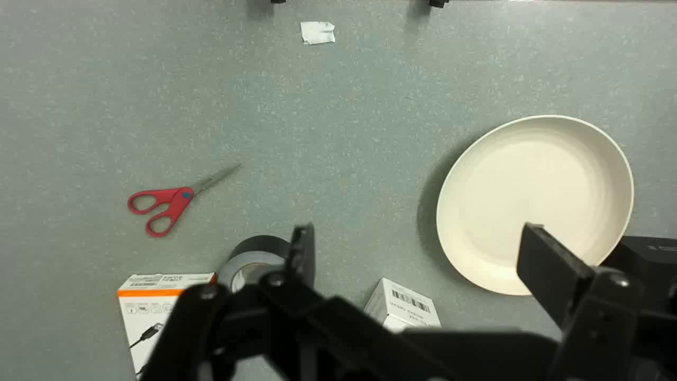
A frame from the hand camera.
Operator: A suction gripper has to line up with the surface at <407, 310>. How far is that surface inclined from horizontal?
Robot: 89 degrees
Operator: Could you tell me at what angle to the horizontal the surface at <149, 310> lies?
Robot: 1 degree
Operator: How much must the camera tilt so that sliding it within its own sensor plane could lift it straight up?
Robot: 71 degrees
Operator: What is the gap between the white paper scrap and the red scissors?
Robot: 185 mm
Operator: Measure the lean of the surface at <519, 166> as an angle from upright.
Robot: 87 degrees
